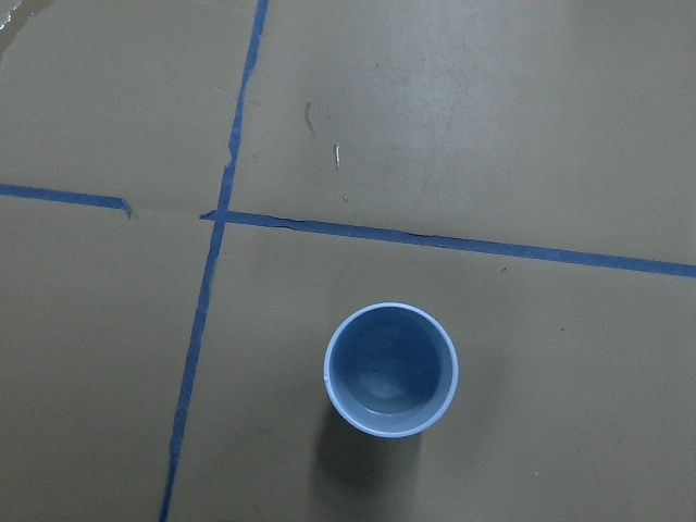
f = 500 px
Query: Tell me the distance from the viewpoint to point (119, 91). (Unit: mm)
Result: 458 millimetres
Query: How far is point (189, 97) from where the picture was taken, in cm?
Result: 45.3 centimetres
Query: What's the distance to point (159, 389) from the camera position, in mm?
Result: 401 millimetres
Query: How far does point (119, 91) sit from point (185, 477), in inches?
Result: 13.3 inches
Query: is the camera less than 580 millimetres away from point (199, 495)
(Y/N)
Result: Y
